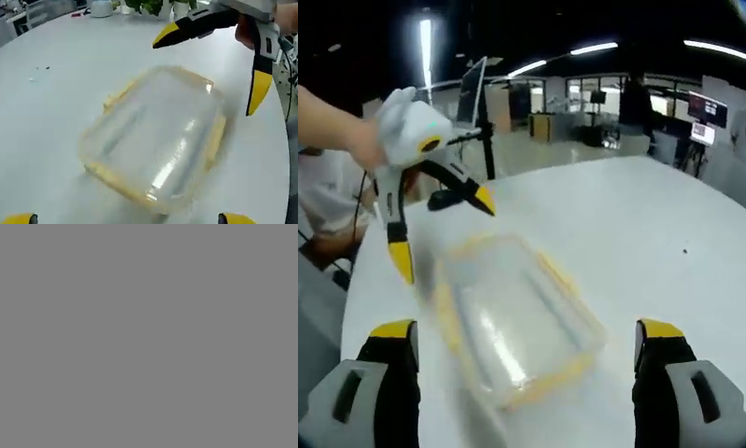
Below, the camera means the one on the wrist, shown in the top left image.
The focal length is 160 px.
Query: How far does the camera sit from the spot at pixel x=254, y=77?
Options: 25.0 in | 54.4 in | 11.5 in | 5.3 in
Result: 5.3 in
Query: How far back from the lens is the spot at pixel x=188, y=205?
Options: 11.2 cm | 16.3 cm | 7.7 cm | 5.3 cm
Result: 16.3 cm
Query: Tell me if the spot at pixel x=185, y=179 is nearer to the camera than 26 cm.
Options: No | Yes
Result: Yes
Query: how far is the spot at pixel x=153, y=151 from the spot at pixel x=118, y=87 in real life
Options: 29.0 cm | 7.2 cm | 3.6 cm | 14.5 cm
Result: 14.5 cm
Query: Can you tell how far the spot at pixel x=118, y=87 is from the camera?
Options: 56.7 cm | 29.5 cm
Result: 29.5 cm
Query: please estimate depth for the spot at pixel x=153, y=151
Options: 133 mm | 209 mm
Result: 209 mm
